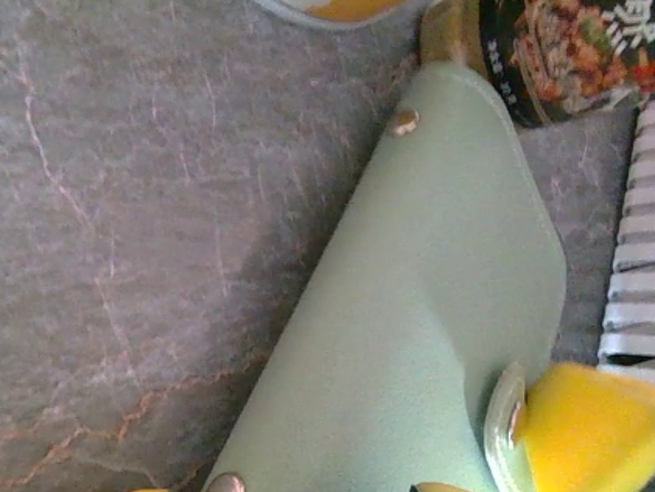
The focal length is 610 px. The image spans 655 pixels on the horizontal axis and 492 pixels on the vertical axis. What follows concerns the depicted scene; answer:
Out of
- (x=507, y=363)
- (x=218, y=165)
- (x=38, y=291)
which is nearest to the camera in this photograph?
(x=38, y=291)

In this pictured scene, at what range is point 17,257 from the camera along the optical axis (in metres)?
0.08

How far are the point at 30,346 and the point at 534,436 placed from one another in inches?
4.06

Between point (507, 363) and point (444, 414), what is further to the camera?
point (507, 363)

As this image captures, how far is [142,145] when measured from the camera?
97mm

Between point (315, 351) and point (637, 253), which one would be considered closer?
point (315, 351)

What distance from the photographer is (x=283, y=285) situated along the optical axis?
0.371 feet

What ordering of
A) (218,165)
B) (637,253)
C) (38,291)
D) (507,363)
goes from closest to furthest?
(38,291)
(218,165)
(507,363)
(637,253)

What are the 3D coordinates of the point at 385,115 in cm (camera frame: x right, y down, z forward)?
(1.2, -2.8, 13.4)

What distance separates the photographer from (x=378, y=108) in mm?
133

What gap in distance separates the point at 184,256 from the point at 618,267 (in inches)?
5.89

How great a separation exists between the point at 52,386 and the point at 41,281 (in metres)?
0.01

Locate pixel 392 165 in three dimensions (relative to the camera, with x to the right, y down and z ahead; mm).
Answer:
(12, -15, 115)

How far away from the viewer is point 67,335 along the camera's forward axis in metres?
0.09

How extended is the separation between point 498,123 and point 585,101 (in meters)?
0.02

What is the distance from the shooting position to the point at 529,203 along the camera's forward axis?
0.456 feet

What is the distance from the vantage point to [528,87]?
12.9 centimetres

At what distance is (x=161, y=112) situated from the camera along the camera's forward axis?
99mm

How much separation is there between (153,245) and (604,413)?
3.59 inches

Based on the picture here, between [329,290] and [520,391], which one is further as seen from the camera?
[520,391]

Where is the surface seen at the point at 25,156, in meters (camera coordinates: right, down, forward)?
(-0.042, -0.013, 0.084)

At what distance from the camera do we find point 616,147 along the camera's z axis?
0.679ft

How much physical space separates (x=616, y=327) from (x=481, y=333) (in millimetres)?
87
